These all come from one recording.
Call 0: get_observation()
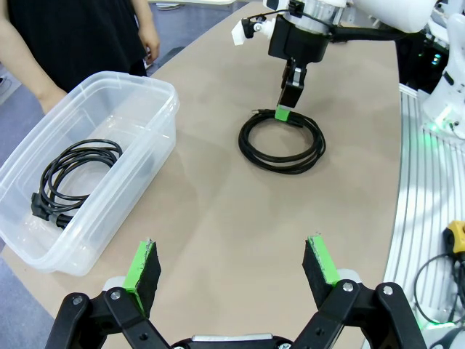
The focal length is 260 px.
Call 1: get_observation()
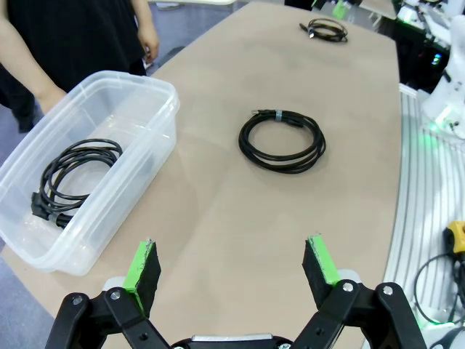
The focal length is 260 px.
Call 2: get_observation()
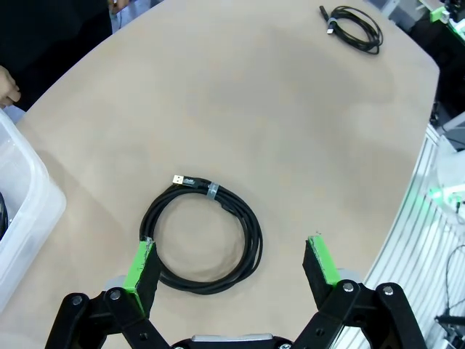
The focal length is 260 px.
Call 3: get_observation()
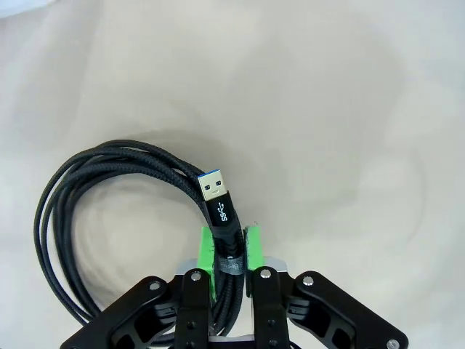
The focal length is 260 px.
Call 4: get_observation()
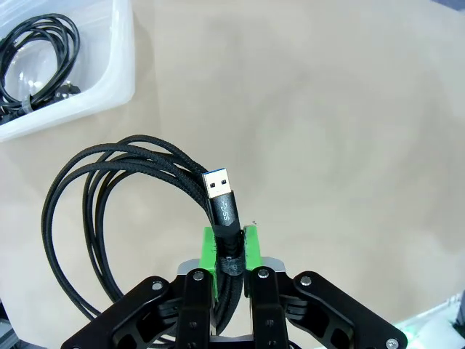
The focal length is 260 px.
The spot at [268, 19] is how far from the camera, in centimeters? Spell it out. Thirty-two centimetres.
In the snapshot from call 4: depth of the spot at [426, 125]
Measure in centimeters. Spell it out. Thirty-four centimetres.
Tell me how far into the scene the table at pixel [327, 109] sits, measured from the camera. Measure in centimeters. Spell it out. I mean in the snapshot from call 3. Fifteen centimetres.
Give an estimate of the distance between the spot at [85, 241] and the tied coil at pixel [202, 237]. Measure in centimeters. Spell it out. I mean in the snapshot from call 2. Sixteen centimetres.
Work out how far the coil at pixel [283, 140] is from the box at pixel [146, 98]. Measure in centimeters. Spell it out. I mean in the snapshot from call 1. Twenty-six centimetres.
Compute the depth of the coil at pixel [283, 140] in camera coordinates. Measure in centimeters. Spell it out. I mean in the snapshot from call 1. Forty-seven centimetres.
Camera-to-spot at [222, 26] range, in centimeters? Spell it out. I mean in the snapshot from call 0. Seventy-six centimetres.
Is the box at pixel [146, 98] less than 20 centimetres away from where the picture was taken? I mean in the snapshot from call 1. No.
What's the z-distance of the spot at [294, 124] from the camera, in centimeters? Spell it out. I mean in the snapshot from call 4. Thirty-three centimetres.
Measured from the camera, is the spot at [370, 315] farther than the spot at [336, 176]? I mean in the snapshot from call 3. No.
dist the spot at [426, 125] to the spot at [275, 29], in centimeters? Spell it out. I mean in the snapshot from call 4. Twenty-eight centimetres.
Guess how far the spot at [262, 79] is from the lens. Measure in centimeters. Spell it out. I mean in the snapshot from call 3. Fourteen centimetres.
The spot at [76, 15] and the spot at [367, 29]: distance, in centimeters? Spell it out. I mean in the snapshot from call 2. Sixty-nine centimetres.
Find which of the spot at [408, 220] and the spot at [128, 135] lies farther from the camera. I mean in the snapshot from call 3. The spot at [408, 220].
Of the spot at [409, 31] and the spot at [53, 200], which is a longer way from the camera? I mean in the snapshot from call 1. The spot at [409, 31].
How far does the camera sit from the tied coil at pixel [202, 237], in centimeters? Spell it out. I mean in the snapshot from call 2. Thirty-three centimetres.
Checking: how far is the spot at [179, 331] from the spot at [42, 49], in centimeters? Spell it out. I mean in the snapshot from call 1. Seventy centimetres.
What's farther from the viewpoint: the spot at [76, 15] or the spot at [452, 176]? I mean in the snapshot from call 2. The spot at [452, 176].
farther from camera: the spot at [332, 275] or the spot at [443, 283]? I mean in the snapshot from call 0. The spot at [443, 283].
